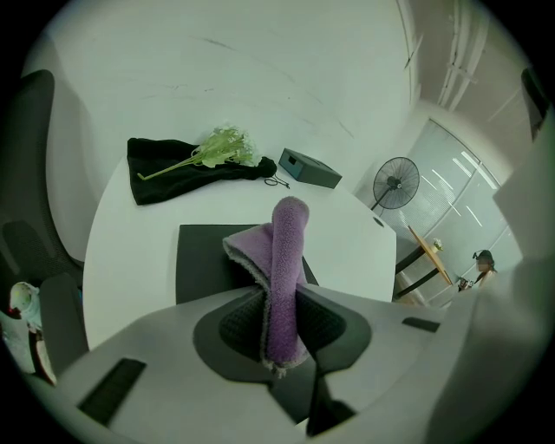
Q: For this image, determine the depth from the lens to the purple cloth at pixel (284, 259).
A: 10 cm
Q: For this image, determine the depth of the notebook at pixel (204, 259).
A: 12 cm
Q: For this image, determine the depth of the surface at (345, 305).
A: 6 cm
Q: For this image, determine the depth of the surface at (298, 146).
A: 57 cm
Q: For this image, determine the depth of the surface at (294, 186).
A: 39 cm
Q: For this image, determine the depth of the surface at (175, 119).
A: 23 cm
